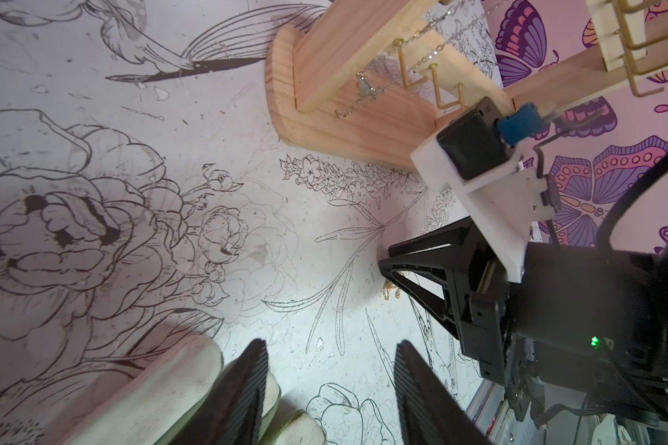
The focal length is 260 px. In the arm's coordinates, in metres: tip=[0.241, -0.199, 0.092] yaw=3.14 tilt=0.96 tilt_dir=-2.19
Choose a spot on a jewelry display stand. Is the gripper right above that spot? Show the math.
Jewelry display stand: at (335, 49)
Where the gripper would land: (246, 327)
Gap right in the picture ≈ 0.022 m
Gap up in the picture ≈ 0.157 m
Picture right, in the arm's axes = (cos(yaw), sin(yaw)) = (cos(3.14), sin(3.14)) = (-1.000, 0.002)
Picture up, in the arm's axes = (-sin(yaw), cos(yaw)) = (-0.002, -1.000)
Move = gap right × picture right + gap up × picture up = 0.022 × (-1.000, 0.002) + 0.157 × (-0.002, -1.000) = (-0.022, -0.157) m
Goal = tip + move = (0.241, -0.199) + (-0.022, -0.157) = (0.219, -0.356) m
Distance to move = √((-0.022)² + (-0.157)²) = 0.159 m
Lined up (within 0.02 m)? 0.159 ≥ 0.02, so no
